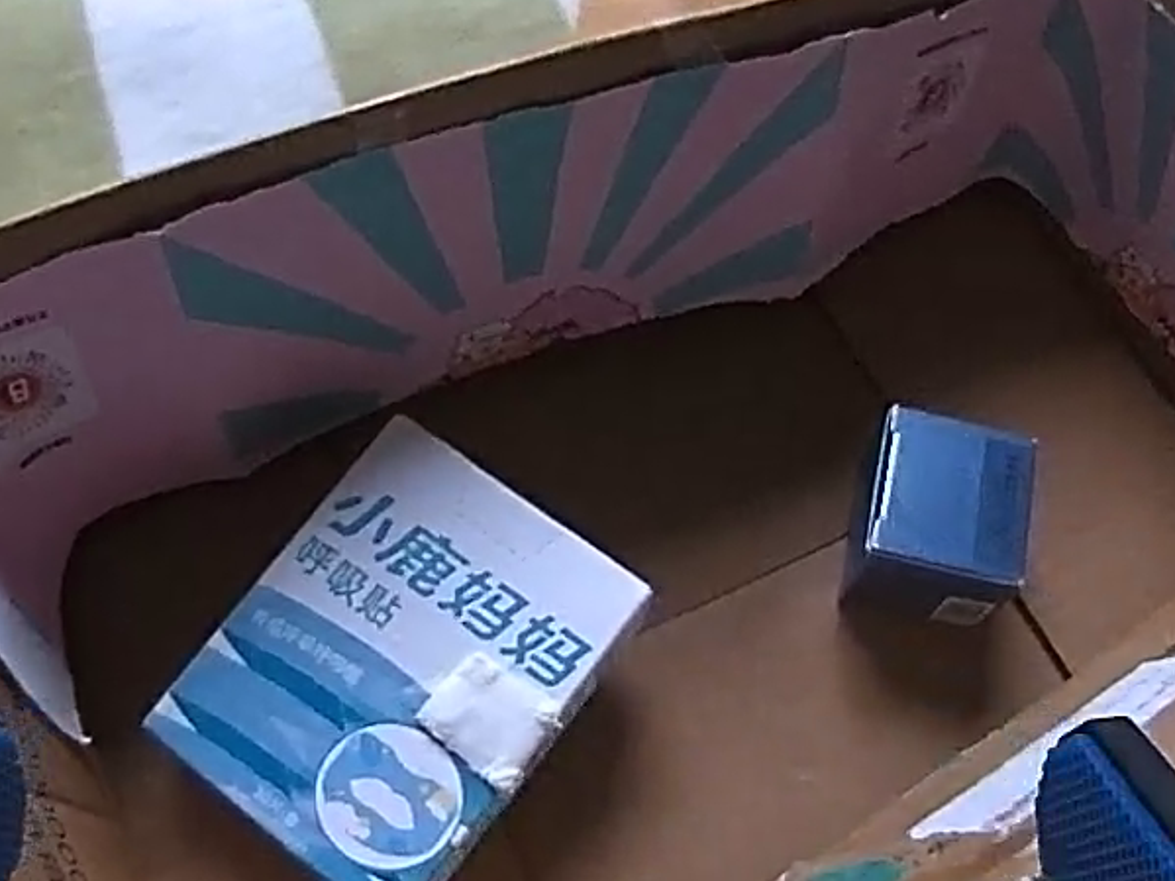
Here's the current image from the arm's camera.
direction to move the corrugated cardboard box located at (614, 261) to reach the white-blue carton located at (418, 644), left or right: left
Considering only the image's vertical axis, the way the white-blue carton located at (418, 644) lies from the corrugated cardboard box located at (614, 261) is down.
